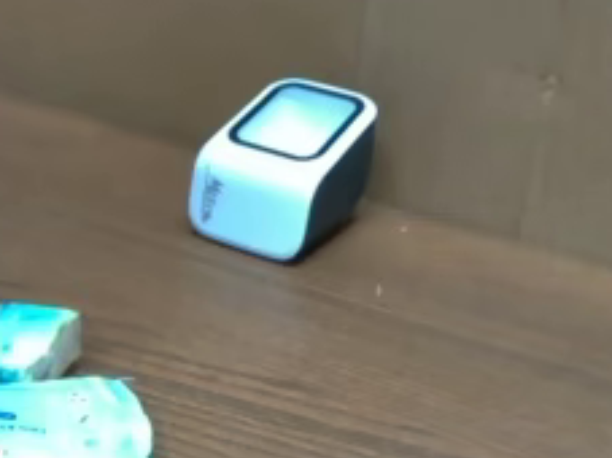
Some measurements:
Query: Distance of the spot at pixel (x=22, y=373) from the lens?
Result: About 15.9 in from the camera.
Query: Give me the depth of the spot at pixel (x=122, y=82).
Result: 31.8 in.
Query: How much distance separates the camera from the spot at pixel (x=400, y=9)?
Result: It's about 25.2 in away.
